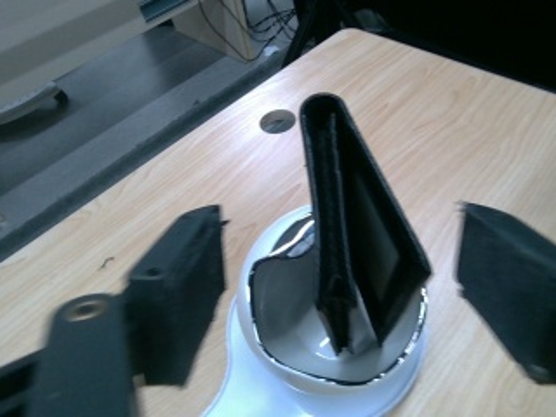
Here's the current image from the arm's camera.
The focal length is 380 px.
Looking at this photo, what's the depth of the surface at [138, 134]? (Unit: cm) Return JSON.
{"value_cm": 143.2}
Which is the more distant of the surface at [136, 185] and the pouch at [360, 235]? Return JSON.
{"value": "surface at [136, 185]"}
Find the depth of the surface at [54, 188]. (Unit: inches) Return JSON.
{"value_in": 52.4}
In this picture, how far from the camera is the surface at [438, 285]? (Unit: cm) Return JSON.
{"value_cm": 33.1}
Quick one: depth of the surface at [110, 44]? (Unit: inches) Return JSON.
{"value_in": 49.7}
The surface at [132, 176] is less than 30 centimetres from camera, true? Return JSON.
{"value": false}
